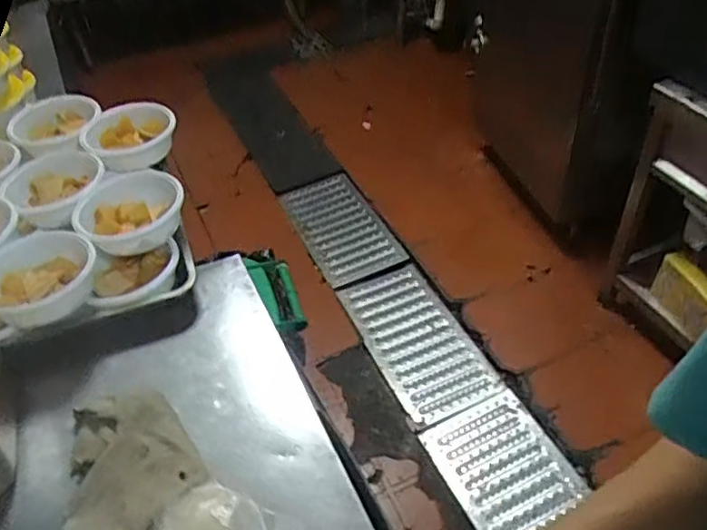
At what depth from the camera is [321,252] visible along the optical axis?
7.347 feet

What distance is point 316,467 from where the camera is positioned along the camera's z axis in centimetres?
77.9

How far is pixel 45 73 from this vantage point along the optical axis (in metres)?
1.677

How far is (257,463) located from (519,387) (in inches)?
42.75

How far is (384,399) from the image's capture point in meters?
1.792

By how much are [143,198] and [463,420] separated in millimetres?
1071

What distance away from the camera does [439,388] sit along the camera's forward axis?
1.798 m

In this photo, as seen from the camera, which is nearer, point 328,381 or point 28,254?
point 28,254

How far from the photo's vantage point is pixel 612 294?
70.65 inches

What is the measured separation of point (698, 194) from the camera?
1540 millimetres

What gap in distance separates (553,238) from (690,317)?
52.8cm

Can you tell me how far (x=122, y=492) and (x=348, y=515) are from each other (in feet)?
0.894

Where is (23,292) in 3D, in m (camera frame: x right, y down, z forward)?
(-0.496, 0.042, 0.944)

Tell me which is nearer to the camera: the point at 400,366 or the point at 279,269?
the point at 279,269

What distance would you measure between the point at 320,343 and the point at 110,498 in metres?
1.269

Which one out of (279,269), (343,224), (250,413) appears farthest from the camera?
(343,224)

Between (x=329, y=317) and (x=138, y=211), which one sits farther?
(x=329, y=317)

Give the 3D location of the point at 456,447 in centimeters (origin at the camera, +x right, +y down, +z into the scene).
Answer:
(27.2, 48.5, 166.8)

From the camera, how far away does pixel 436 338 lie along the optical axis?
193.6 centimetres

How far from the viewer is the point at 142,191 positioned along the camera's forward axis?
1.054 metres

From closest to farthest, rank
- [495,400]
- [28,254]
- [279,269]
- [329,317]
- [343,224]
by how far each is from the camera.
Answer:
[28,254]
[279,269]
[495,400]
[329,317]
[343,224]

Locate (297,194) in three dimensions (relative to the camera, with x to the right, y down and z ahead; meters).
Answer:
(-0.222, -0.277, 2.483)

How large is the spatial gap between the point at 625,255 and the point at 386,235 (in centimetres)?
81.7
